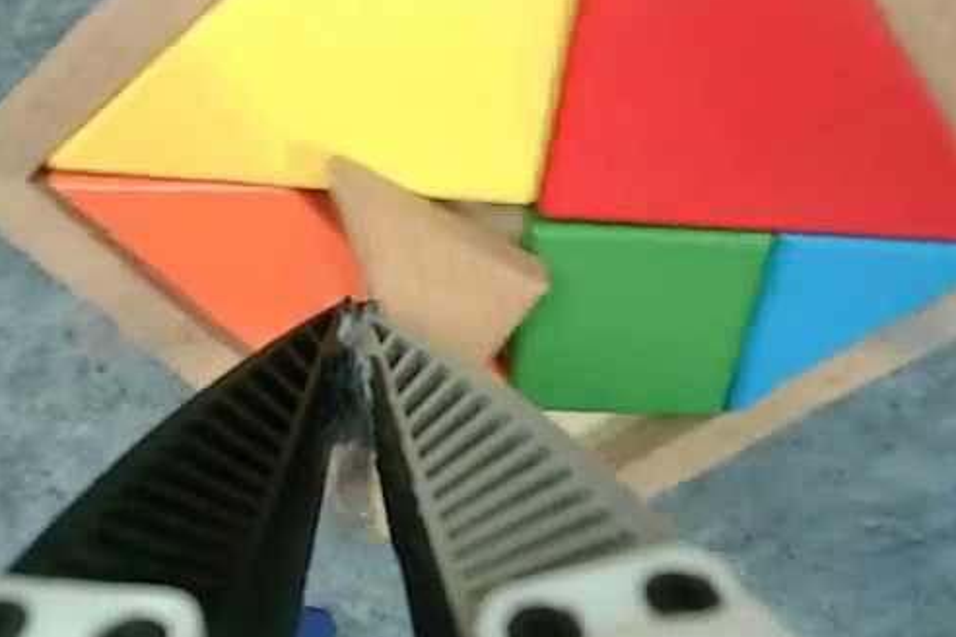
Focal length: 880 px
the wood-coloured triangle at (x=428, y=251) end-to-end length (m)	0.030
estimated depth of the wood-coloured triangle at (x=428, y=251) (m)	0.124
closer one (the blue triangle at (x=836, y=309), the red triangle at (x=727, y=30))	red triangle
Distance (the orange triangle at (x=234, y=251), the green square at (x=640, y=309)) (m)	0.062
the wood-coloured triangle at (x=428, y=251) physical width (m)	0.018
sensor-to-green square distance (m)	0.133
